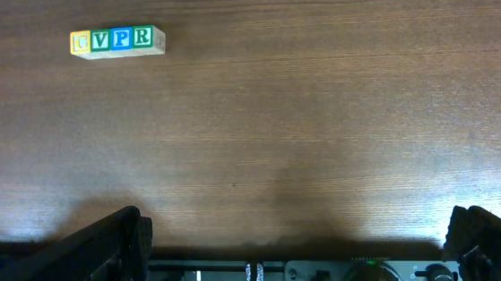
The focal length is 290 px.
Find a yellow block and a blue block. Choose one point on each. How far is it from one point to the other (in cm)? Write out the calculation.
Yellow block: pixel (81, 47), depth ~ 39.3 cm
Blue block: pixel (122, 34), depth ~ 38.4 cm
Offset across the image ~ 6.4 cm
Depth offset = 39.3 - 38.4 = 0.9 cm
Total distance = sqrt(offset across the image**2 + depth offset**2) = sqrt(6.4**2 + 0.9**2) = 6.5 cm
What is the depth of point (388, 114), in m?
0.364
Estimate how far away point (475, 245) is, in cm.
7.9
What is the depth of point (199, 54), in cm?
40.0
